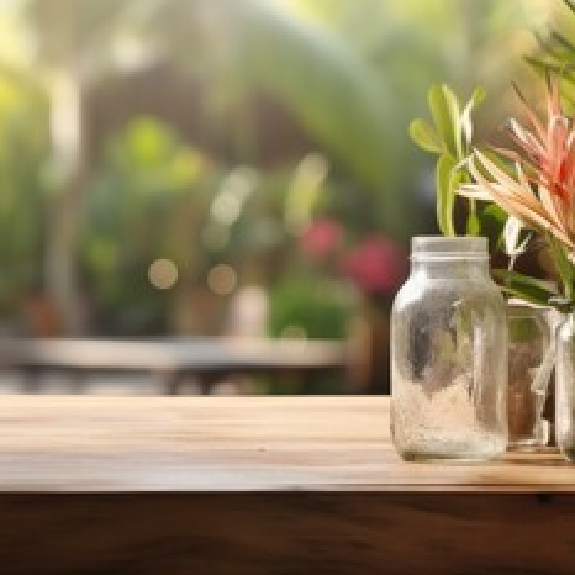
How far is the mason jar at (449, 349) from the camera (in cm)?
143.8
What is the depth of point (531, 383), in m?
1.548
